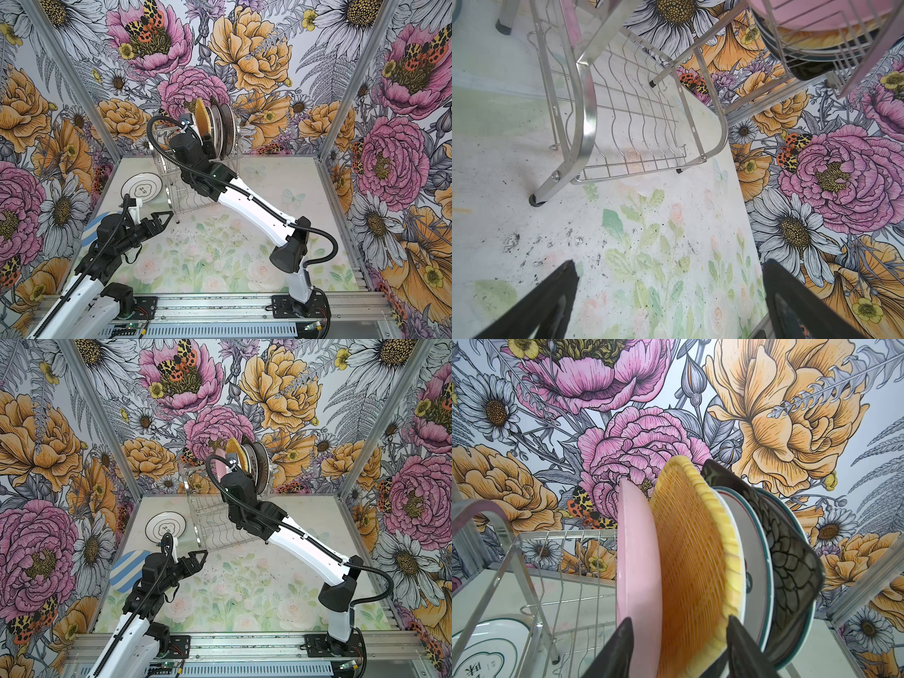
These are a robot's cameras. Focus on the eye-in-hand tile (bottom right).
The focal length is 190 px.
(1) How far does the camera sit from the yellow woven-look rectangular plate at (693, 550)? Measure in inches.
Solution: 6.5 inches.
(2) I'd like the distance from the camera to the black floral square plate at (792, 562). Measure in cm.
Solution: 13.7 centimetres.
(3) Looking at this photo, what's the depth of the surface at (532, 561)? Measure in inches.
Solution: 24.1 inches.
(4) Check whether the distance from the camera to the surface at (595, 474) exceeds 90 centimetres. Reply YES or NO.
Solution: NO.
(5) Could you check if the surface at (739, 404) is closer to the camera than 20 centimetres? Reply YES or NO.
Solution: NO.
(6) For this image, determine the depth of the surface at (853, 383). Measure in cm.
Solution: 36.3 centimetres.
